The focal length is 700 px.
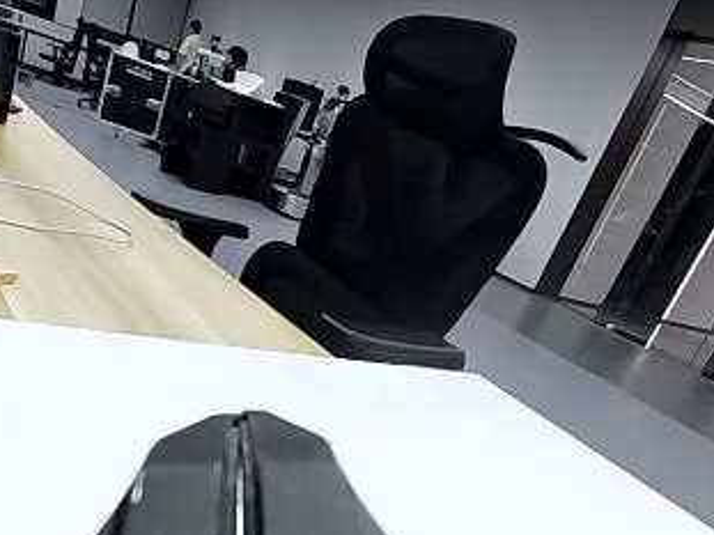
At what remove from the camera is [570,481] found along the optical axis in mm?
547

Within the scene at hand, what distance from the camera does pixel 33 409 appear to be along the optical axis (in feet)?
1.098

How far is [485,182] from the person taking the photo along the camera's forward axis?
1145 mm

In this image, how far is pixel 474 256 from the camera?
3.738 ft

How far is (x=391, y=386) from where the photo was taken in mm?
597
